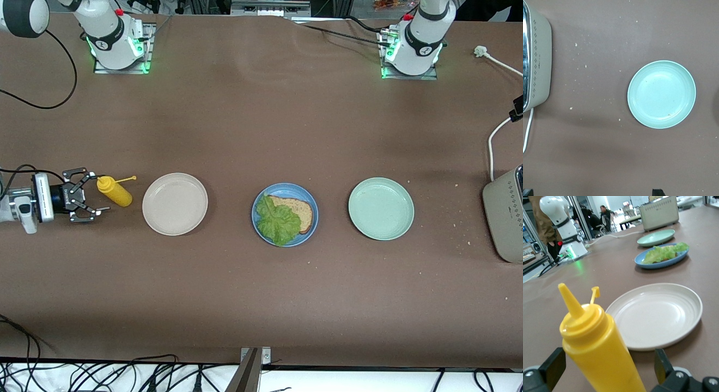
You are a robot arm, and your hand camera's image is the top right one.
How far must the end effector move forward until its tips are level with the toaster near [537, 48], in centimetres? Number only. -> 29.5
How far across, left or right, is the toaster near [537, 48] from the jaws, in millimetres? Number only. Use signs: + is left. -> 142
